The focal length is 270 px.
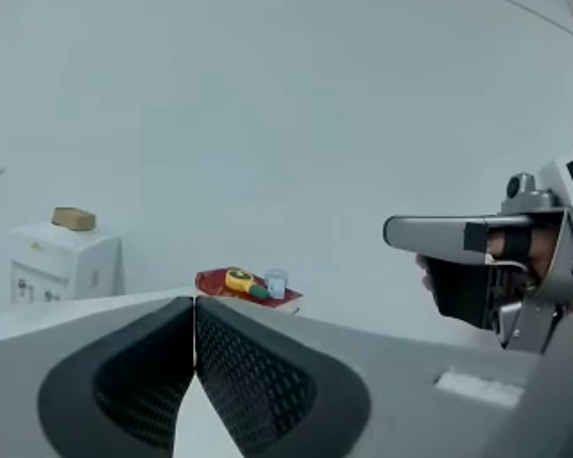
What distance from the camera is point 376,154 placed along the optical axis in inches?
39.81

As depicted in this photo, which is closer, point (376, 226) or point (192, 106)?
point (192, 106)

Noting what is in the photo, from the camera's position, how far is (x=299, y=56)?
0.915 metres

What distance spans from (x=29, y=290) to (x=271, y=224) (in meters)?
0.863

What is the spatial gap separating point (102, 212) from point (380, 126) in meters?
1.129

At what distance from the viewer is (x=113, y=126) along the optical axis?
2.810 ft

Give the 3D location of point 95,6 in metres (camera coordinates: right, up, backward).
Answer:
(-0.807, 0.996, -0.739)

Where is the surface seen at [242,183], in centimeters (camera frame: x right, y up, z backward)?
(-15.3, 16.1, -96.3)

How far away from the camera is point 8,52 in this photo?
0.688 metres

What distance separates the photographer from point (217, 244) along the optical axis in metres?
0.988

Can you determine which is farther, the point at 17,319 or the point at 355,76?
the point at 355,76

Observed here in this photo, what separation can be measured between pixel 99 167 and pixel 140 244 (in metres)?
0.357

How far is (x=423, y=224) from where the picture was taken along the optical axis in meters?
0.202

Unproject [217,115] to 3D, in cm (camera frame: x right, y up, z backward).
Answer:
(-23.8, 41.3, -90.9)

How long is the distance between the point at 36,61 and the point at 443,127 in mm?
1840

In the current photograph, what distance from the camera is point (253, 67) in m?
0.897

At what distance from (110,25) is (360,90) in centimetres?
109.9

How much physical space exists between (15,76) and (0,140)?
0.346 m

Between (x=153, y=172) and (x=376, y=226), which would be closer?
(x=153, y=172)

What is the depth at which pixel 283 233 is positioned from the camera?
1.011m

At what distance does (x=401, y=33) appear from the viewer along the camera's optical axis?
95.6cm
